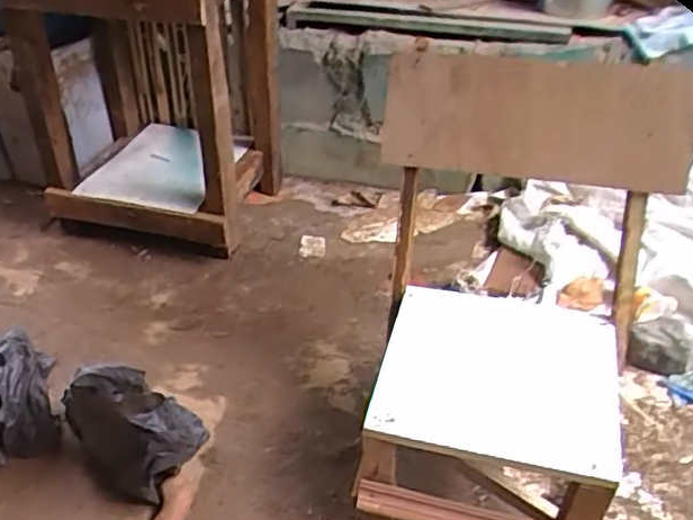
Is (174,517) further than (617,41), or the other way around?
(617,41)

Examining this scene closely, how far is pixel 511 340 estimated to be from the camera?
0.994 metres

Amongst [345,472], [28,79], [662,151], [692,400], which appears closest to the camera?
[662,151]

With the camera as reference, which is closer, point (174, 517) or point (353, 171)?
point (174, 517)

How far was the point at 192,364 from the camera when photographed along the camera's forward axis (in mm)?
1155

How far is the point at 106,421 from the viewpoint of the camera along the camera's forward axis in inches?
33.59

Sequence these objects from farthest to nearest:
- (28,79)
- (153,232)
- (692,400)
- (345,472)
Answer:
(153,232), (28,79), (692,400), (345,472)

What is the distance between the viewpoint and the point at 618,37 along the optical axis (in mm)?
1449

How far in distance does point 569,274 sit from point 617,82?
47.6 cm

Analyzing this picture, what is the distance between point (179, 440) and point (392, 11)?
1.061 metres

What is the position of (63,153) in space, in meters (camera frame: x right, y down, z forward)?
(-0.578, -0.217, 1.362)

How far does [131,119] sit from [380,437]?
1141mm

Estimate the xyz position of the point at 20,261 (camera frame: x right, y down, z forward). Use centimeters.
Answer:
(-67.8, 0.4, 138.1)

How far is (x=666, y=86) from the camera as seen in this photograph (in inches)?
33.83

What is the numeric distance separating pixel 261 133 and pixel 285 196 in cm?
15.6

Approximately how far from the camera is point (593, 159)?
2.967 feet

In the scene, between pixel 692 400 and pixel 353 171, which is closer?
pixel 692 400

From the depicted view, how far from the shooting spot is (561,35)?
56.10 inches

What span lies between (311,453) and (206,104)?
0.660 metres

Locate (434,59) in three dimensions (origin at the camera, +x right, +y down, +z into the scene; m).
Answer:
(0.120, -0.274, 0.939)

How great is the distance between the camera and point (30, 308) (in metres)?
1.274

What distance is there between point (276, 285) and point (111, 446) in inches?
20.32

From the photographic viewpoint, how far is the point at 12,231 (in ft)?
4.823
